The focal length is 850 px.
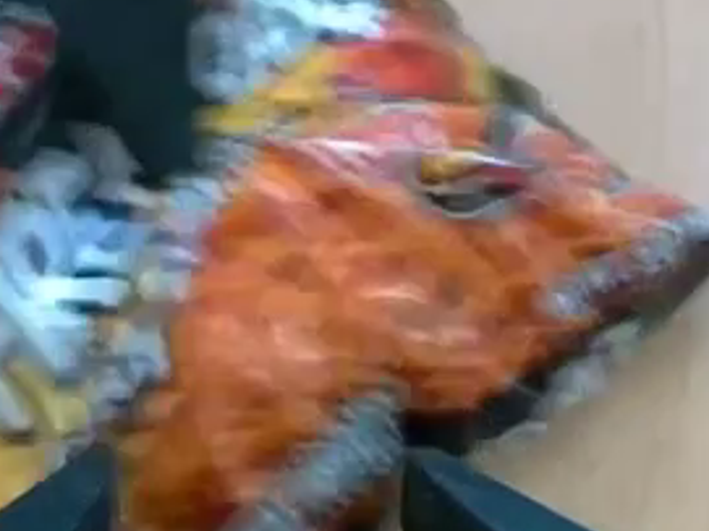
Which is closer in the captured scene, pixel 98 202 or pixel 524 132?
pixel 98 202

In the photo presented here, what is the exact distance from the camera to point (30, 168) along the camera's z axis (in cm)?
11.0

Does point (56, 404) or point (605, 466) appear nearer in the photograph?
point (56, 404)

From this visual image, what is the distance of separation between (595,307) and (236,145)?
5.5cm

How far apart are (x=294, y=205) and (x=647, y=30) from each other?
10.6cm

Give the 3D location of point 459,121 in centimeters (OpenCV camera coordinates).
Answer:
(1.4, -2.1, 13.0)

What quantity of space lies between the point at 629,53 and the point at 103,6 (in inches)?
4.62

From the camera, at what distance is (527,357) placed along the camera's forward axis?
0.122 meters

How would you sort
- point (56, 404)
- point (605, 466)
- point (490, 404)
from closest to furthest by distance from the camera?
point (56, 404) < point (490, 404) < point (605, 466)

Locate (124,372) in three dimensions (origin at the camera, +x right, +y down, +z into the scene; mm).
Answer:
(-29, 13, 103)

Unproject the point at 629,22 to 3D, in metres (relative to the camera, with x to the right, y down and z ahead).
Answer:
(0.054, -0.049, 0.192)

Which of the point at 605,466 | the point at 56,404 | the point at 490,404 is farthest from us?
the point at 605,466

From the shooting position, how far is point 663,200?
139mm

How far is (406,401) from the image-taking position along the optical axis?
0.114 metres

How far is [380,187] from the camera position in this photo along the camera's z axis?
12.0cm

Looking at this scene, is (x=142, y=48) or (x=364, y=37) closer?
(x=142, y=48)

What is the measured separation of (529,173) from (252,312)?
4.6cm

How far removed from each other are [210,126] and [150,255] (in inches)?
0.84

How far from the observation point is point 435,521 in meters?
0.096

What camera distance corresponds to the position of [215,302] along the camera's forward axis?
109 mm

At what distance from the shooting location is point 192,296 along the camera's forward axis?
0.108 metres

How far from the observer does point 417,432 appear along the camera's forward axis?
11.6 cm

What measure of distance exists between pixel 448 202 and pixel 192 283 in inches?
1.49
